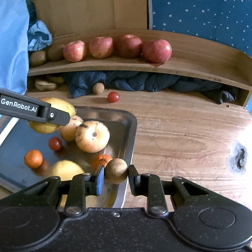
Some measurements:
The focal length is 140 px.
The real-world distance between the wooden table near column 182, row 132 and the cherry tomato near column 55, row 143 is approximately 8.6 in.
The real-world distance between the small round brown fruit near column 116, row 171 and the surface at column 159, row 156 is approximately 4.0 in.
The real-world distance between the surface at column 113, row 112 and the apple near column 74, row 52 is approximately 7.3 in.
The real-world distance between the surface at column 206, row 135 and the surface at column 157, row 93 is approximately 6.0 in.
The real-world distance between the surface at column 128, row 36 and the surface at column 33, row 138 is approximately 12.3 in.
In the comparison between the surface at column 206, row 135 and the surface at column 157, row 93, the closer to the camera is the surface at column 206, row 135.
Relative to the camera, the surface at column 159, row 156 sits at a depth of 8.4 in.
